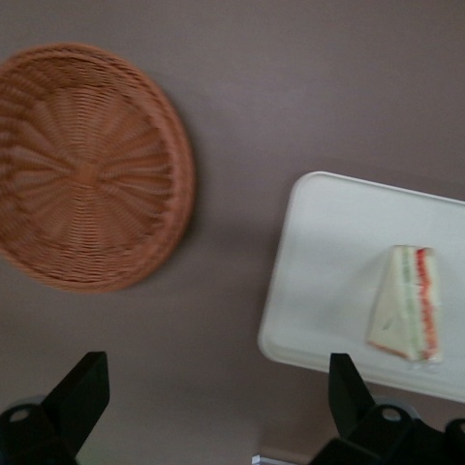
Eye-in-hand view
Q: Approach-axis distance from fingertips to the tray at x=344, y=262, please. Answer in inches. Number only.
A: 12.9
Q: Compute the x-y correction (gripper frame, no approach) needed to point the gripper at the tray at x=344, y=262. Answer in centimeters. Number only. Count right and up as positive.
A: [+13.8, -3.4]
